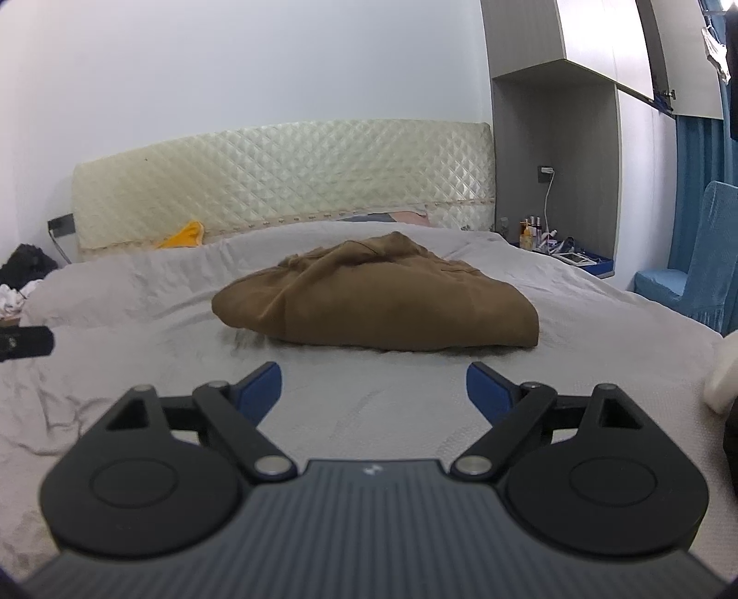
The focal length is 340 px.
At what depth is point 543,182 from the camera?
1.40 meters

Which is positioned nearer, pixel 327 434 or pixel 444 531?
pixel 444 531

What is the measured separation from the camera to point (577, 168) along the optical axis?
125.4 centimetres

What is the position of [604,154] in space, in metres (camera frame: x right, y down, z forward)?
(0.942, -0.555, 1.107)

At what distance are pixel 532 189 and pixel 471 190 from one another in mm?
344

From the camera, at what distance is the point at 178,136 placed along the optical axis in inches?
40.21

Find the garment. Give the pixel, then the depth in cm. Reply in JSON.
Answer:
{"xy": [383, 300], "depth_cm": 53.9}

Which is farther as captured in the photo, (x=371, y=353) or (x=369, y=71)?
(x=369, y=71)

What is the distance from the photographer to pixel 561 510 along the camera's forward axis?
1.63 inches

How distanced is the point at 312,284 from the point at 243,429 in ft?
1.67

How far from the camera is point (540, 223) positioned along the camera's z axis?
4.805 ft

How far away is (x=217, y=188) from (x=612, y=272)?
61.88 inches

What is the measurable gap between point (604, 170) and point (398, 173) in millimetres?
873

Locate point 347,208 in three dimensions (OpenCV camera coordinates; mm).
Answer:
(-105, -286, 1207)

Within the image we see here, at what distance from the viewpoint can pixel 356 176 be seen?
1.19 m

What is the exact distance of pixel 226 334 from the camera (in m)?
0.66

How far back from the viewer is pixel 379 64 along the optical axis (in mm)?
1166

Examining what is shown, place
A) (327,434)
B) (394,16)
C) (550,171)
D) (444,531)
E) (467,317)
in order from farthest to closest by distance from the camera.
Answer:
1. (550,171)
2. (394,16)
3. (467,317)
4. (327,434)
5. (444,531)
